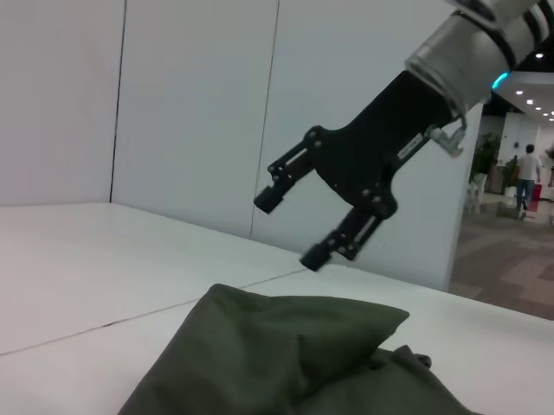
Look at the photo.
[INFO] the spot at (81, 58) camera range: 1.12 m
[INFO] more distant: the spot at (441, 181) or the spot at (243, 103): the spot at (243, 103)
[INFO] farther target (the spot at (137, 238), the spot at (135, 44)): the spot at (135, 44)
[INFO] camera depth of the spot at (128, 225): 1.04 m
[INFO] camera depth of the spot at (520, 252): 5.22 m
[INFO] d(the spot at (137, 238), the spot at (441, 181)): 0.53 m
